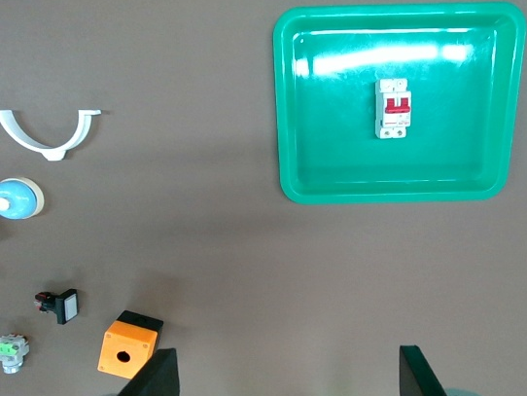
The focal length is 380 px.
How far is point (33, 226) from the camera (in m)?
0.60
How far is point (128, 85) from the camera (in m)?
0.54
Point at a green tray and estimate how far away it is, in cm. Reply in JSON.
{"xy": [457, 52], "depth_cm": 52.1}
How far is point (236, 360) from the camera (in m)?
0.68
